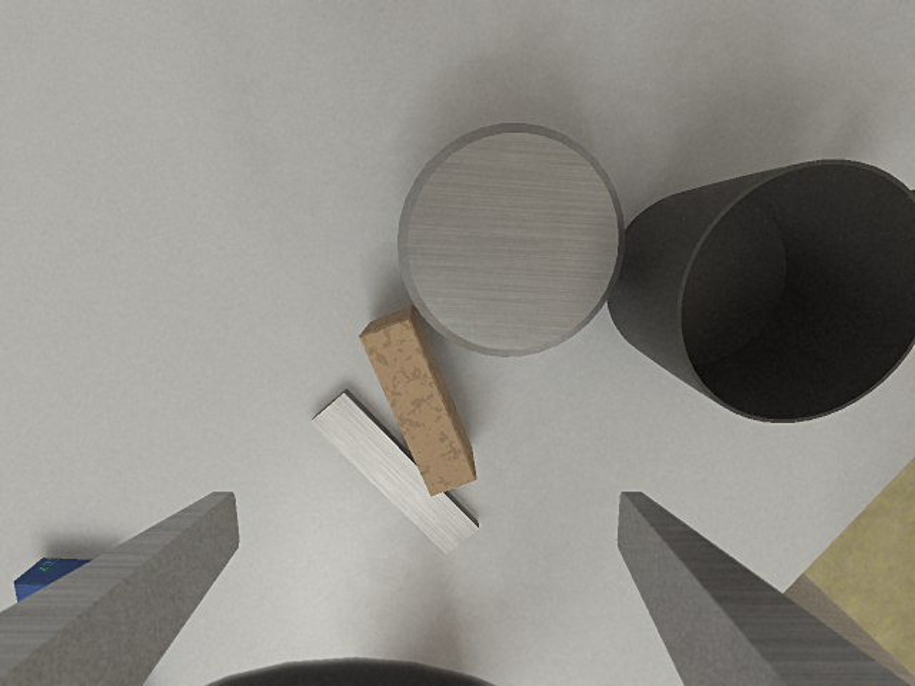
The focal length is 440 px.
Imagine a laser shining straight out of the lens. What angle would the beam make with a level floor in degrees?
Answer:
76 degrees
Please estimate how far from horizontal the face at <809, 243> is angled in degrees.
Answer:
88 degrees
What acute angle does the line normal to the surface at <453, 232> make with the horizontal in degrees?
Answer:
90 degrees
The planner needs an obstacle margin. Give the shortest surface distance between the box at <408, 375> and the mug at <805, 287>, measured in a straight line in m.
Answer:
0.081m
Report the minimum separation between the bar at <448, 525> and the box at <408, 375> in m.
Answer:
0.005m
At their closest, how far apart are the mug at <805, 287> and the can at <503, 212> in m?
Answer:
0.006m
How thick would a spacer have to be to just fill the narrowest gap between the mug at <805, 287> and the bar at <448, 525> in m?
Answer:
0.113m
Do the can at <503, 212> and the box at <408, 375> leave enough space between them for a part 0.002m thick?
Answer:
yes
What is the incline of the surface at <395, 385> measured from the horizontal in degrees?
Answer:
0 degrees
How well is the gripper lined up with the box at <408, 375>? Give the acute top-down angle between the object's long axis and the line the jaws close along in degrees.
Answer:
70 degrees
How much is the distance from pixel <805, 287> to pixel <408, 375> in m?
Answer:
0.169m
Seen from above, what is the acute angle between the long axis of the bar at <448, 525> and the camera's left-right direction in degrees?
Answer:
49 degrees
